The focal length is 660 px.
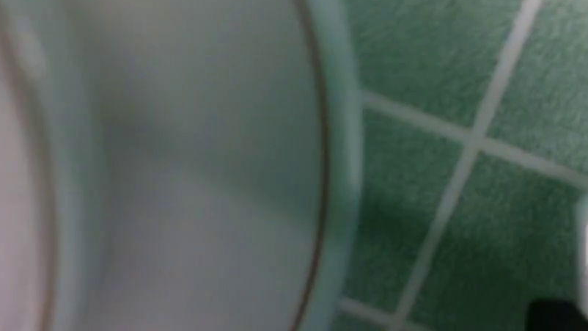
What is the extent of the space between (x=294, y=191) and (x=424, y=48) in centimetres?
3.3

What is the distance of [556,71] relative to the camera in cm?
10.8

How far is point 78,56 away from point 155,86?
0.60 inches

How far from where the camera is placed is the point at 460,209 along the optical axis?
11.6 cm

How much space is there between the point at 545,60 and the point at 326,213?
4.6 cm

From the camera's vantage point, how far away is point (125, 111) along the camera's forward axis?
0.12m

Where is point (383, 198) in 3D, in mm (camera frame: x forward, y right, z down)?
(118, 16, 6)

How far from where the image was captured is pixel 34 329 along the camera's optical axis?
13.3cm

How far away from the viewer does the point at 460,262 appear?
0.387 ft

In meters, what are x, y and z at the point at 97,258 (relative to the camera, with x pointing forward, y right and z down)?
(0.127, -0.036, 0.017)

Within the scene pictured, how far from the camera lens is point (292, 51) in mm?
112

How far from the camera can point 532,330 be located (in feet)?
0.33

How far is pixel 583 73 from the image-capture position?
0.352 ft

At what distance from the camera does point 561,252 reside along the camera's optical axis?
4.49 inches

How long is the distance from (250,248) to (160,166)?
21mm

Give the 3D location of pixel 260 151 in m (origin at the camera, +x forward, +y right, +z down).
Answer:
(0.116, -0.006, -0.002)
